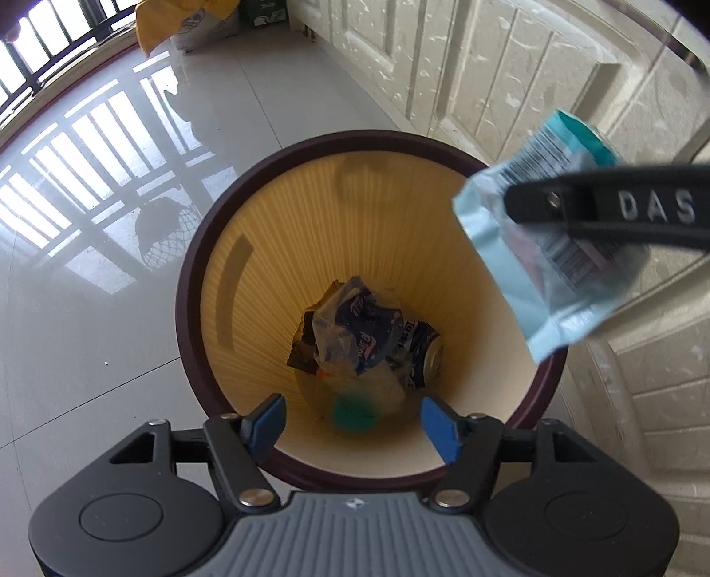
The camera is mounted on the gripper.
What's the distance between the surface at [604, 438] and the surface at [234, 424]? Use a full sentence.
The distance of the surface at [604, 438] from the surface at [234, 424] is about 17.2 inches.

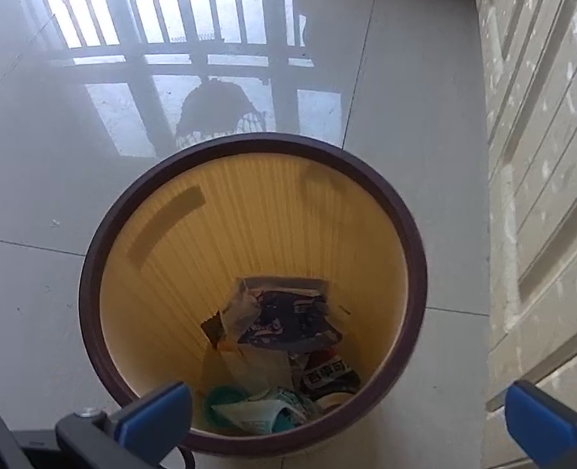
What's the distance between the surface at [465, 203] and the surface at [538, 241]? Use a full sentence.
The distance of the surface at [465, 203] from the surface at [538, 241] is about 11.8 inches.

